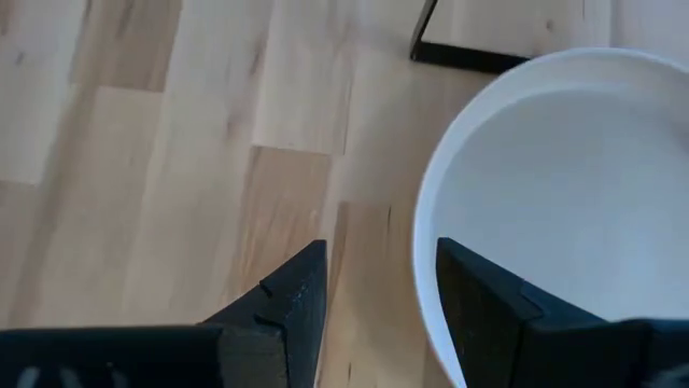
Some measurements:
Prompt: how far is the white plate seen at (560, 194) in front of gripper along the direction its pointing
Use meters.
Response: 0.066 m.

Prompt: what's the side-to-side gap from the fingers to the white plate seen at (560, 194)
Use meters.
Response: 0.093 m right.

